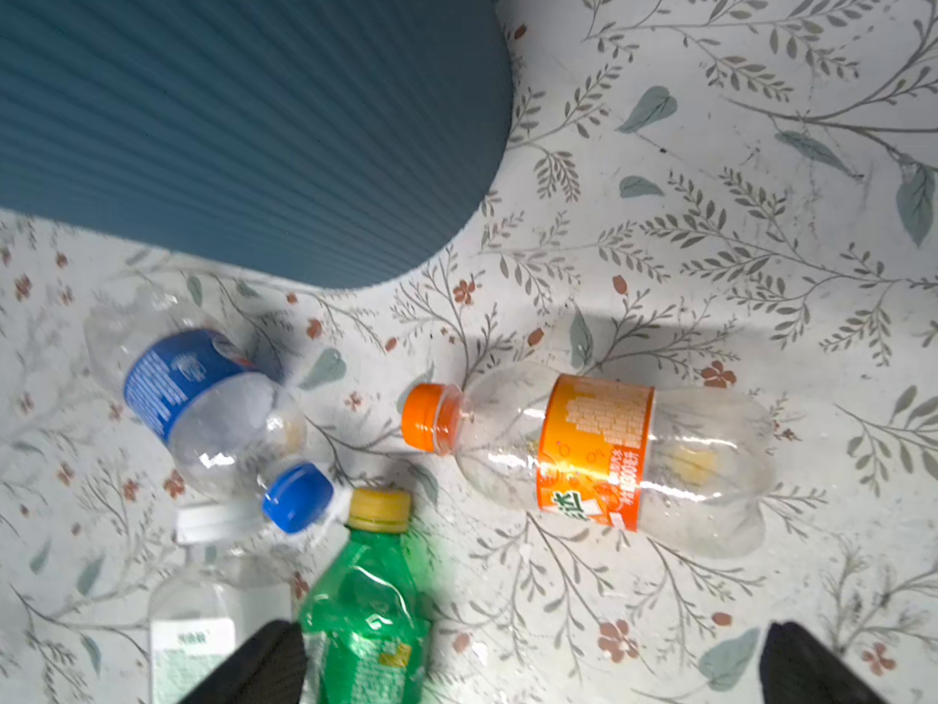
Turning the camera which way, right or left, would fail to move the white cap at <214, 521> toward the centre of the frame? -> Right
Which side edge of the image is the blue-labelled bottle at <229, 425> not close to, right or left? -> Right
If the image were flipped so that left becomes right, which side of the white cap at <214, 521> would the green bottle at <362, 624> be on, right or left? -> Left
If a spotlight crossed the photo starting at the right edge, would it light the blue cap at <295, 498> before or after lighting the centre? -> After
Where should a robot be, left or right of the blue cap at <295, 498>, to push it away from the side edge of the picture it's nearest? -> Left
